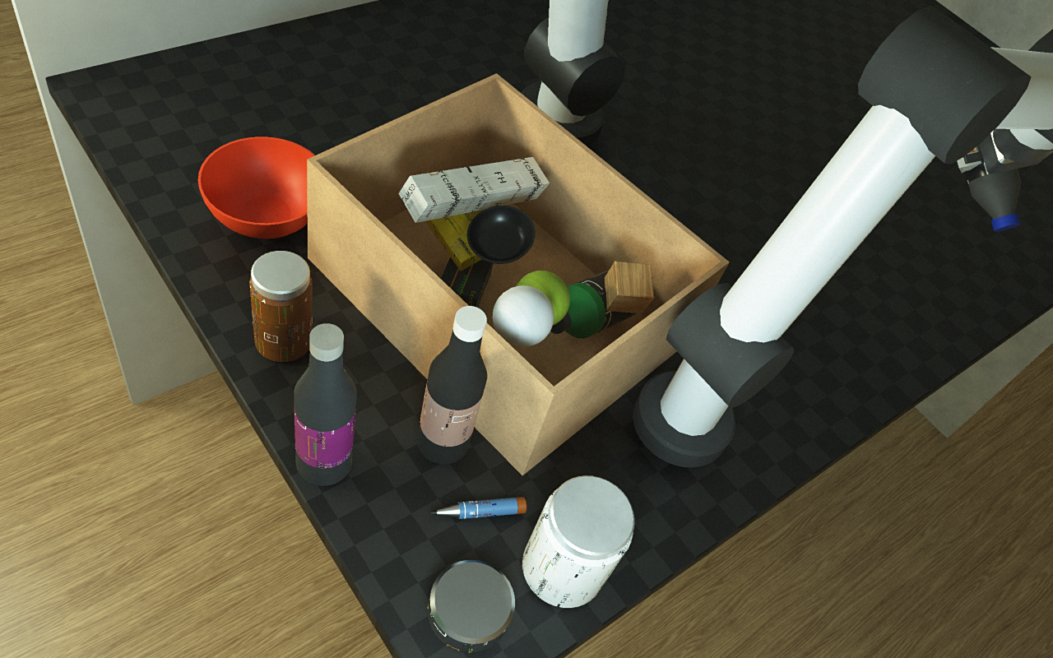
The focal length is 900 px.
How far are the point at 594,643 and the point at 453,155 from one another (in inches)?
42.00

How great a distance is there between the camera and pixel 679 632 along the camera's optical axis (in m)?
1.844

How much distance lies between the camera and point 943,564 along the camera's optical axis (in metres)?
2.061

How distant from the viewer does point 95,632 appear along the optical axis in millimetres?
1634

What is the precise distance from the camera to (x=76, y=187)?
142.2 centimetres

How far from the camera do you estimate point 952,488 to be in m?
2.197

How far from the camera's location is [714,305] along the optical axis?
94.1 centimetres

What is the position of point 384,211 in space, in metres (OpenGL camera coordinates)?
(-0.189, 0.156, -1.192)

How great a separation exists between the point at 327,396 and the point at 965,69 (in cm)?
62.0

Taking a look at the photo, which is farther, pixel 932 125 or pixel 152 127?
pixel 152 127

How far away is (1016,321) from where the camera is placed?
1328 millimetres

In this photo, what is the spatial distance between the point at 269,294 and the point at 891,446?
1.785 metres

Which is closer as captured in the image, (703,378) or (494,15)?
(703,378)

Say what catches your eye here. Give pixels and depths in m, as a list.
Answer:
- bowl (257,186): 1.195 m
- bottle (454,391): 0.894 m

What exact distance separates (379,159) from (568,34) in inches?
12.95

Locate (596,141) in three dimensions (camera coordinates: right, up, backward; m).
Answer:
(0.108, 0.292, -1.395)

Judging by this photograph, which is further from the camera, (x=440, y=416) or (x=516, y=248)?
(x=516, y=248)

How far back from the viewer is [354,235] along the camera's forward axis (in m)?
1.025
